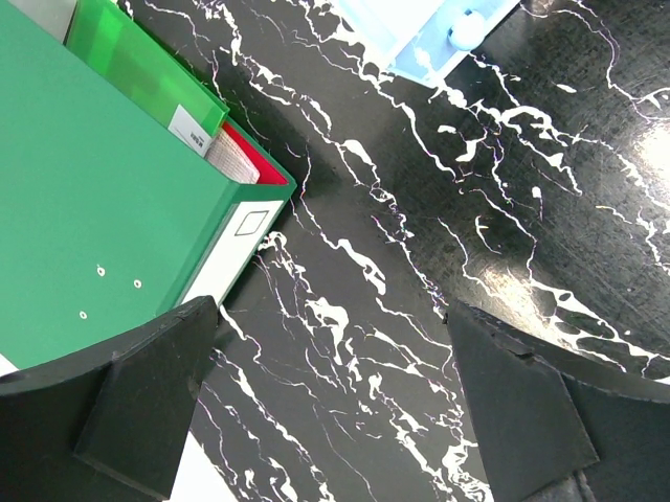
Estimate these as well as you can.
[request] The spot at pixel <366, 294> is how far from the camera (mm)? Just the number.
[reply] 310
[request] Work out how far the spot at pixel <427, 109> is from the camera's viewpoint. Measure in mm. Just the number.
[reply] 266
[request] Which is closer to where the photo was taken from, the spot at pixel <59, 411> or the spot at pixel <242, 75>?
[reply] spot at pixel <59, 411>
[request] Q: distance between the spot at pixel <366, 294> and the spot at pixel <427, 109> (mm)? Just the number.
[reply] 138
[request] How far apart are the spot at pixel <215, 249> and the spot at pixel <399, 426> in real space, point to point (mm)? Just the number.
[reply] 194
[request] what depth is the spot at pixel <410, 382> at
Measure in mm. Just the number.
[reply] 305
